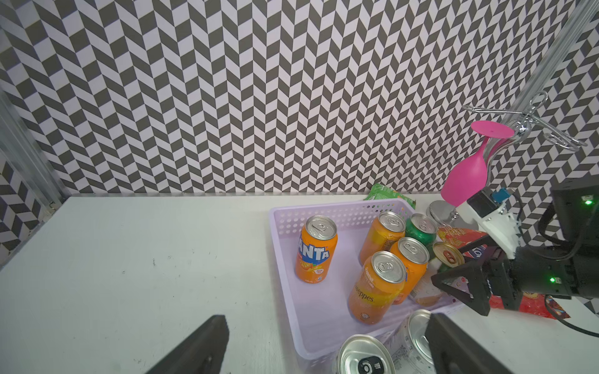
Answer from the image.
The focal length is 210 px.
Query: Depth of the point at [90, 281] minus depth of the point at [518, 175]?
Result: Around -34.9 centimetres, I think.
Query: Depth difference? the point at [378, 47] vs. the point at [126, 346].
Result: The gap is 17.4 centimetres.
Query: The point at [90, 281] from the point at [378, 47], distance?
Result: Roughly 67.0 centimetres.
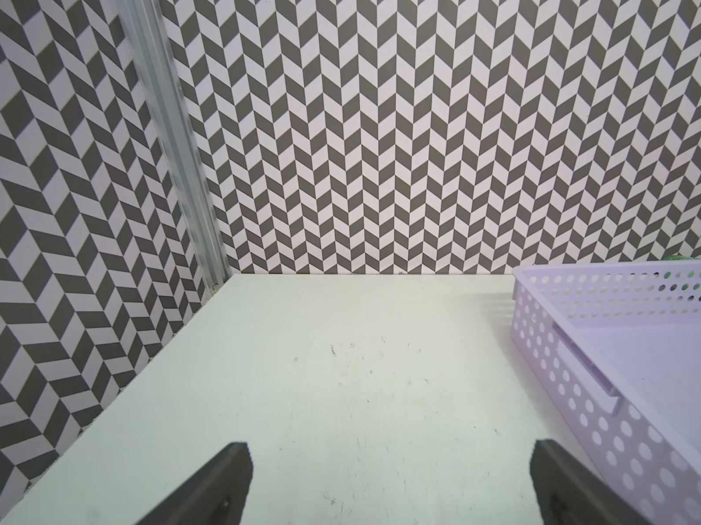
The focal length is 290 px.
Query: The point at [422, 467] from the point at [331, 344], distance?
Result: Roughly 15.9 centimetres.
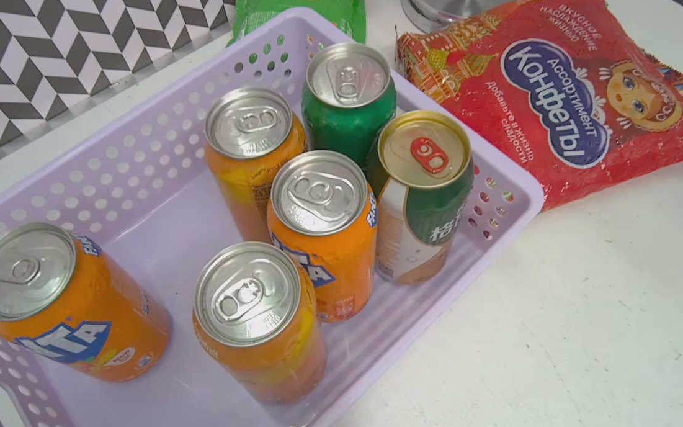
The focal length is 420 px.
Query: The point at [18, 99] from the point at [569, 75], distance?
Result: Roughly 50.7 centimetres.
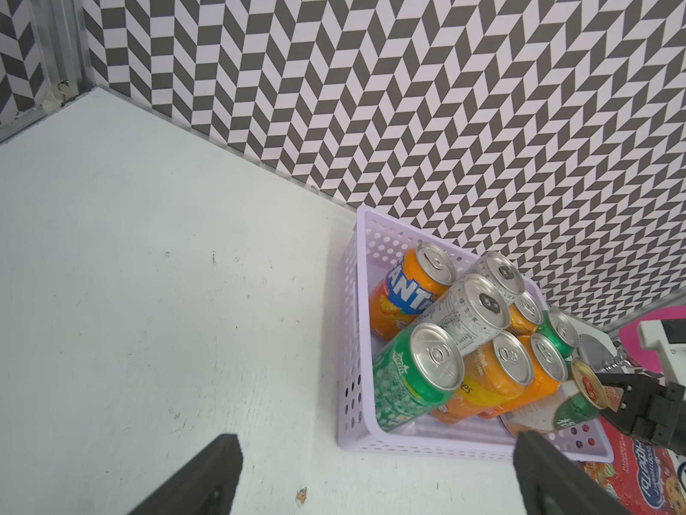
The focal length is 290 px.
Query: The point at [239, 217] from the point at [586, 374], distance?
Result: Roughly 45.1 centimetres.
